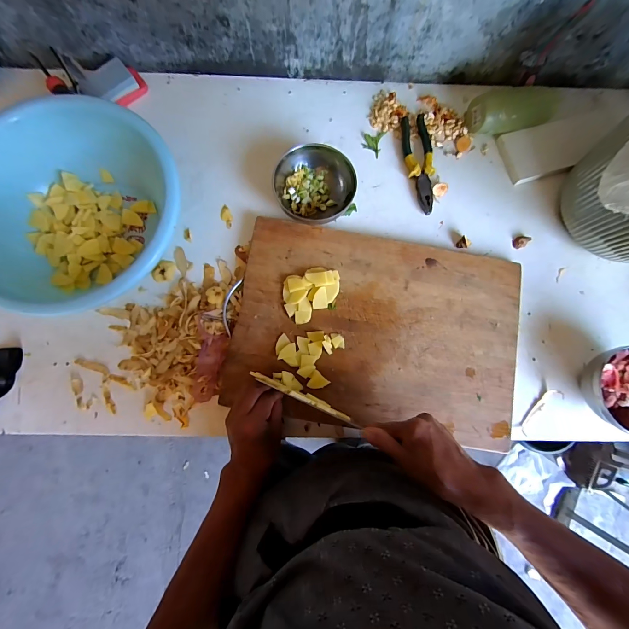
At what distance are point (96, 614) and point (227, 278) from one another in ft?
5.033

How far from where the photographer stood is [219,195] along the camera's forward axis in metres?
0.577

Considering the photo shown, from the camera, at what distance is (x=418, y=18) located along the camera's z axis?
1.692 feet

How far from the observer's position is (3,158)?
1.600ft

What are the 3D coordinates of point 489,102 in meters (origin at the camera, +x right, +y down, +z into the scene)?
(0.312, -0.377, 0.547)

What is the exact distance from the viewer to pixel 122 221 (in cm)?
55.2

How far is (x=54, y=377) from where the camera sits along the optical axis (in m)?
0.521

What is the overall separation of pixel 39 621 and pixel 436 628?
69.35 inches

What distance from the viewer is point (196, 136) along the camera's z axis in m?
0.577

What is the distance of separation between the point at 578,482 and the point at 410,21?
65.24 inches

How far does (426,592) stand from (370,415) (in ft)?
0.917

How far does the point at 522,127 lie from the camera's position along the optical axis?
588mm

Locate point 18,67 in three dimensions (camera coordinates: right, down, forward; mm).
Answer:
(-580, -484, 601)

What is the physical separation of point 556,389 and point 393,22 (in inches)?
27.13

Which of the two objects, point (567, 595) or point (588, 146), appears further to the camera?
point (588, 146)

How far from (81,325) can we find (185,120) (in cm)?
42.1

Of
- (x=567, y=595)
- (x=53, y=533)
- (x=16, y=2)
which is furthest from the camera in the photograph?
(x=53, y=533)

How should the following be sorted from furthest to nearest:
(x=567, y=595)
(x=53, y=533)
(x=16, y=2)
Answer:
(x=53, y=533) > (x=16, y=2) > (x=567, y=595)

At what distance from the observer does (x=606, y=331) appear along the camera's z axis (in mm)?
560

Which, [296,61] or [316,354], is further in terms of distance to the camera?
[296,61]

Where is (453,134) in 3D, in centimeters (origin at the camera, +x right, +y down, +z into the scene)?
(27.6, -35.8, 60.9)

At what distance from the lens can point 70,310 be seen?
431 mm

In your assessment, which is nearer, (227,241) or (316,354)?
(316,354)
